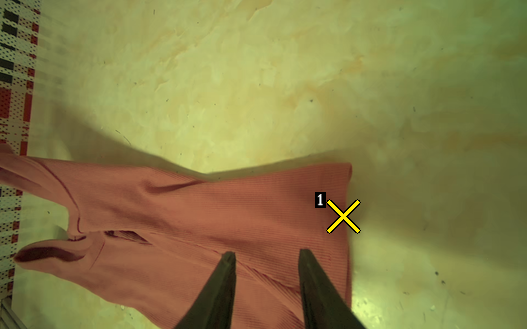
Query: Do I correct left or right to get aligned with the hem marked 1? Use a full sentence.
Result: With the gripper as reference, the hem marked 1 sits to the right.
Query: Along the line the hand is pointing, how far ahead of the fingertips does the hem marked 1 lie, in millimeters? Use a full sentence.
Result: The approach-axis offset between the TCP and the hem marked 1 is 43 millimetres.
